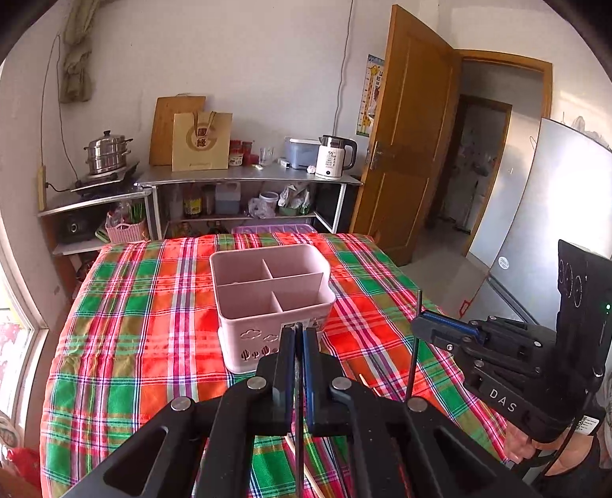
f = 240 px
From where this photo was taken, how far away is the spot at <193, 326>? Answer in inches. 13.7
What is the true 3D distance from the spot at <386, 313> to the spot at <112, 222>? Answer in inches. 50.0
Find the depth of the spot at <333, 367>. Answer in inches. 3.5
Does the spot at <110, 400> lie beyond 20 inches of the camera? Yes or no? no
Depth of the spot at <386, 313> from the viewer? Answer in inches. 17.7
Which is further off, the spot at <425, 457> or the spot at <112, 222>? spot at <112, 222>
